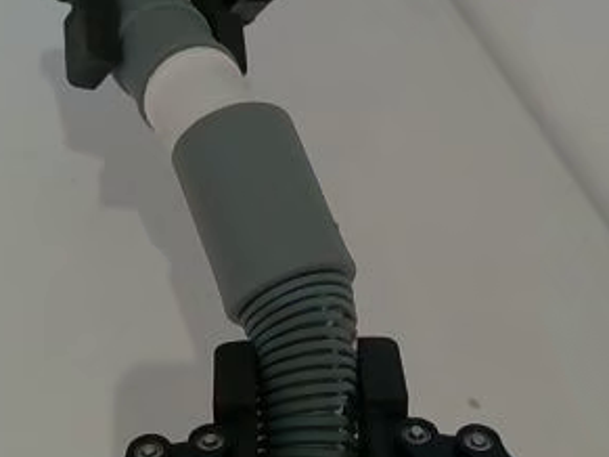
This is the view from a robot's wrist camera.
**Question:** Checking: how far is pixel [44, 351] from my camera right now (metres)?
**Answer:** 0.283

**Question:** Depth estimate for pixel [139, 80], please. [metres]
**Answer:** 0.194

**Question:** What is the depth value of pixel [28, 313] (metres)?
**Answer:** 0.289

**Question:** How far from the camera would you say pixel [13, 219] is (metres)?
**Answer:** 0.311

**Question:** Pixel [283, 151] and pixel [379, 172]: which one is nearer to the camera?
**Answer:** pixel [283, 151]

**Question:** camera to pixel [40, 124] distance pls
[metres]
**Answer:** 0.344

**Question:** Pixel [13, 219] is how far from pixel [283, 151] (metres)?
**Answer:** 0.168

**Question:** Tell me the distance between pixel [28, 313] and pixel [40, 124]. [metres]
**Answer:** 0.092

